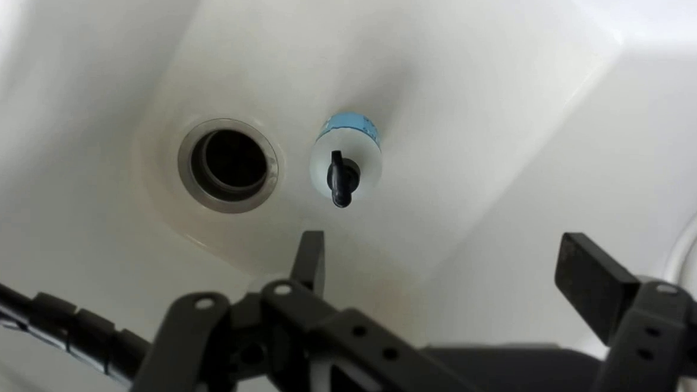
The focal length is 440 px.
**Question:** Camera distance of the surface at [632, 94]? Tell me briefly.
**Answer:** Estimated at 43.8 centimetres.

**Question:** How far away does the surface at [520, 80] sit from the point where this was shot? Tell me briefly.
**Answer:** Maybe 46.1 centimetres.

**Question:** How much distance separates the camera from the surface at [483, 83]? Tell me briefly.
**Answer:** I'd estimate 46.3 centimetres.

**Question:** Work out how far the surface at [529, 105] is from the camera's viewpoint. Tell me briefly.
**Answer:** Somewhere near 47.0 centimetres.

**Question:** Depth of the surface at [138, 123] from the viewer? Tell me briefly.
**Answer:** Depth: 48.0 centimetres.

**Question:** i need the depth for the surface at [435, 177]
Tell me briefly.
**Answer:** Its depth is about 50.1 centimetres.

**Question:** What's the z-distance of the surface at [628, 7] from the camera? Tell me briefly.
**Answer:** Looks like 42.5 centimetres.

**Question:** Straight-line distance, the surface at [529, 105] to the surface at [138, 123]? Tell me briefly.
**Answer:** The distance is about 42.5 centimetres.

